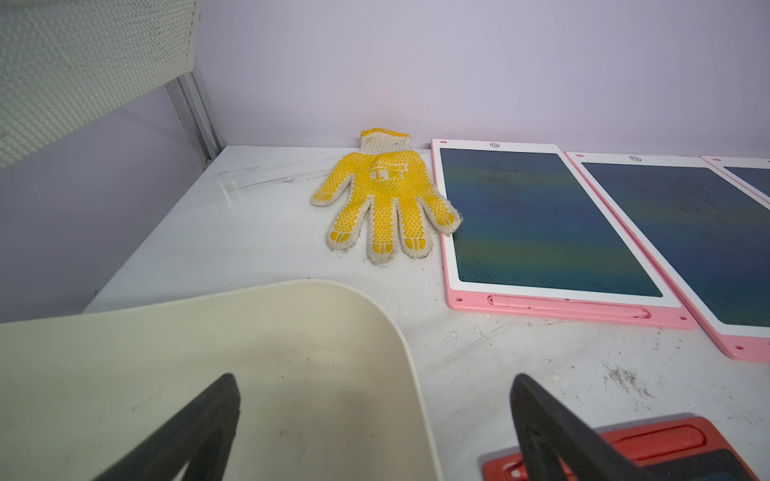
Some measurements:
Verify: TCP axis passes within 2cm of the yellow glove at (386, 172). (Y/N)
Answer: Y
Right or left: which way to slide the gripper toward the tablet at (541, 254)?
Answer: To bring the tool in line with the tablet at (541, 254), nudge it right.
would 10cm of forward travel leave the gripper short of the yellow glove at (386, 172)
(Y/N)
Answer: Y
